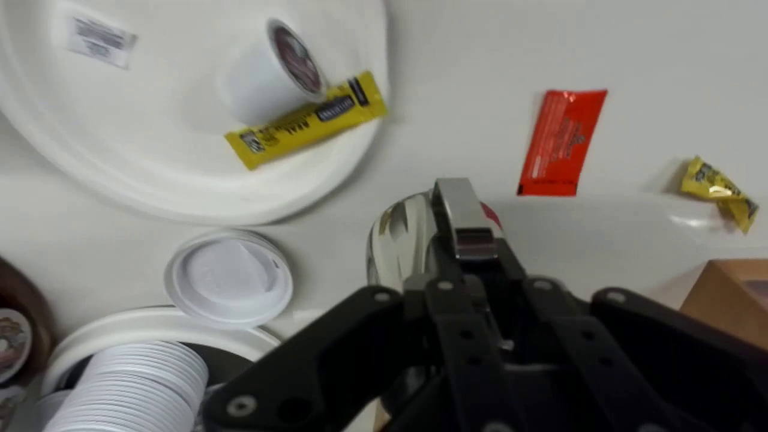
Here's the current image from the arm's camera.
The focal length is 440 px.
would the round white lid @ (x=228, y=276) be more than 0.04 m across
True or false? True
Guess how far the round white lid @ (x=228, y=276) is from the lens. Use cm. Around 34.9 cm
